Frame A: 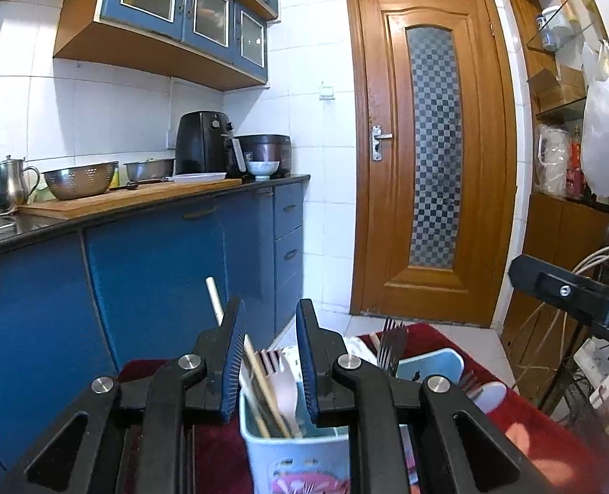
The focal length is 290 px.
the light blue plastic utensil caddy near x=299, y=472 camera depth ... 167mm
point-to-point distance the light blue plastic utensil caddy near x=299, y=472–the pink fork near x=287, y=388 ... 70mm
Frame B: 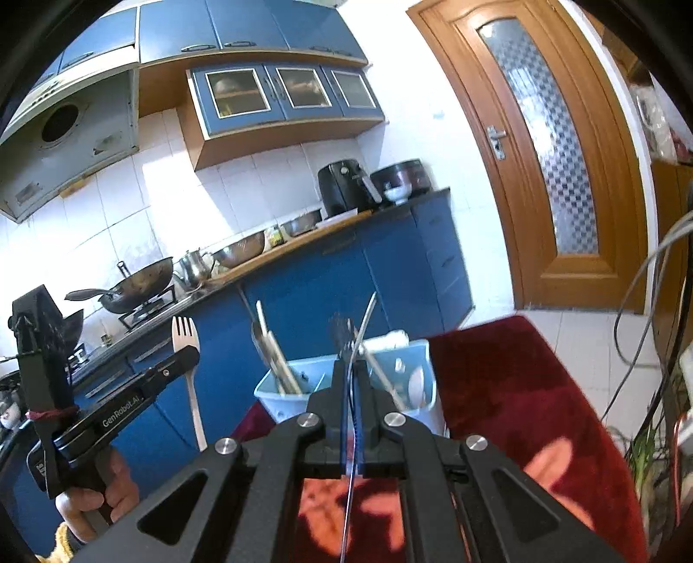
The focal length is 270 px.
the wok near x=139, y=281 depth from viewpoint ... 611mm
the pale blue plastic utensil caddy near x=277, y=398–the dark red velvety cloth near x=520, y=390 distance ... 309mm
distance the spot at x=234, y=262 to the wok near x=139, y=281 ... 335mm
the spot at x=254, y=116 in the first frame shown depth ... 1550mm
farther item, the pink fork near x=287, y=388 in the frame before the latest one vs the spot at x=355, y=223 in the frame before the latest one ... The spot at x=355, y=223 in the frame before the latest one
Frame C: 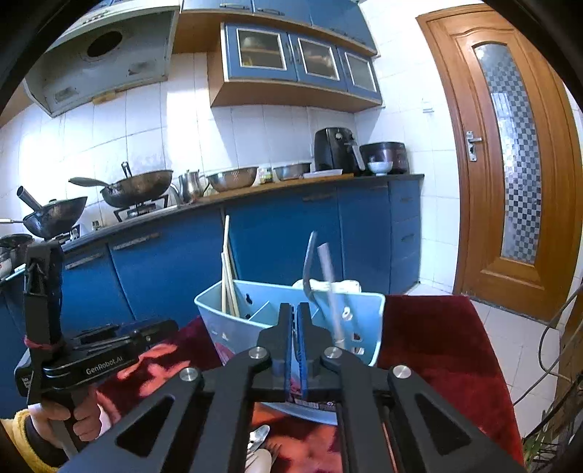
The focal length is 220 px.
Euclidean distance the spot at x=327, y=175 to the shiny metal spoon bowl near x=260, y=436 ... 872mm
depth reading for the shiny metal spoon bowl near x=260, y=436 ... 171mm
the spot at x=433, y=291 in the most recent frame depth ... 1331mm
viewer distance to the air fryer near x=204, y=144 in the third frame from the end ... 1033mm
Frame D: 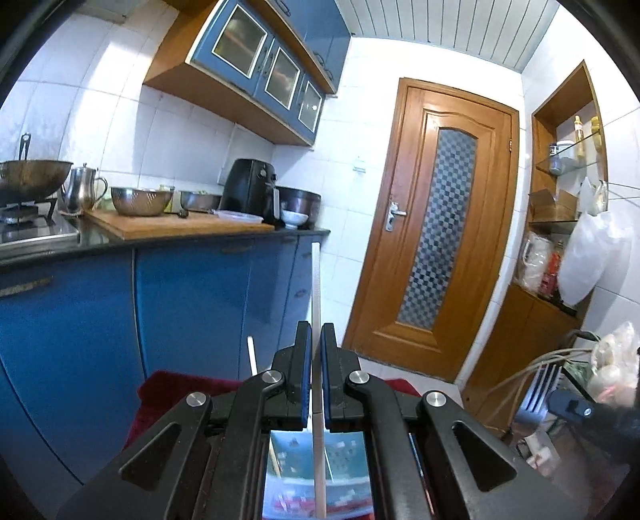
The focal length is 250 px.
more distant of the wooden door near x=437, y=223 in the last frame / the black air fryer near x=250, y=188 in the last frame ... The wooden door
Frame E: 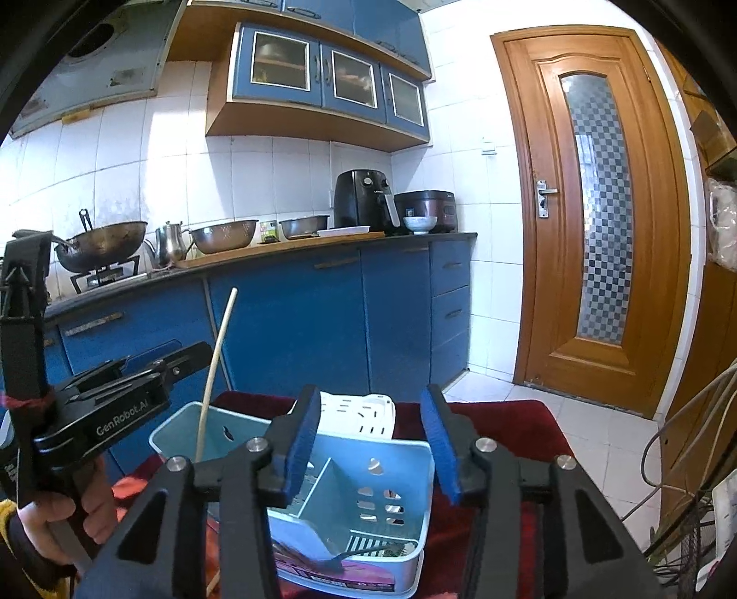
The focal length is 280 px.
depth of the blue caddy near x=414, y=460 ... 148mm
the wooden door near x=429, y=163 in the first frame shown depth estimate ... 1342mm
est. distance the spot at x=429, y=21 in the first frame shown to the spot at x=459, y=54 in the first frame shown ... 241mm
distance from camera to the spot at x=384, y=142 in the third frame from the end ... 1143mm
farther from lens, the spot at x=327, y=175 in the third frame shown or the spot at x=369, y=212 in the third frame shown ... The spot at x=369, y=212 in the third frame shown
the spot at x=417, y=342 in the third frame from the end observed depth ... 283mm
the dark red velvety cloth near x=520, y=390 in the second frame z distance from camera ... 291mm
